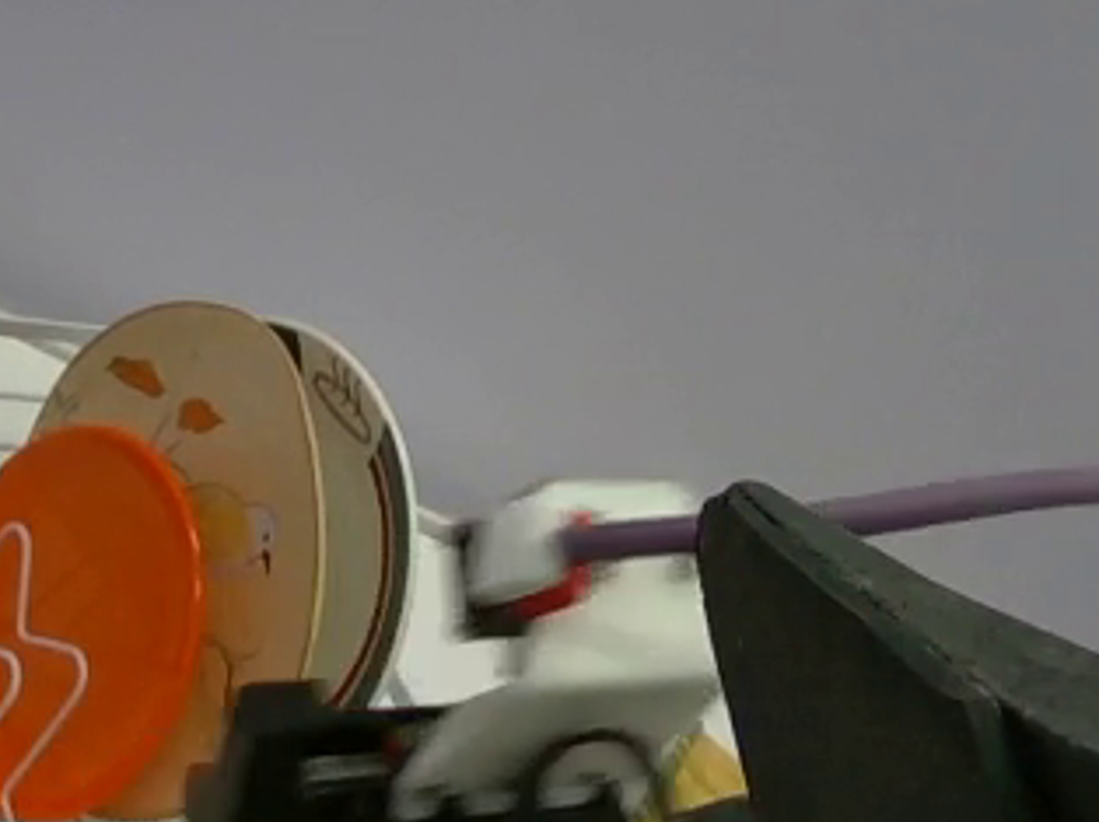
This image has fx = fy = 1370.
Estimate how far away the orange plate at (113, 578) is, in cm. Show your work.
True size: about 14.7 cm
Edges: (35, 819), (114, 432)
Apparent size = sqrt((114 - 35)^2 + (819 - 432)^2) = 395 px
Distance = focal length * true size / apparent size = 1370 * 14.7 / 395 = 51.0 cm
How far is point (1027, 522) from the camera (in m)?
0.869
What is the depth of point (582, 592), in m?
0.265
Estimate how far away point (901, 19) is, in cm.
70.1
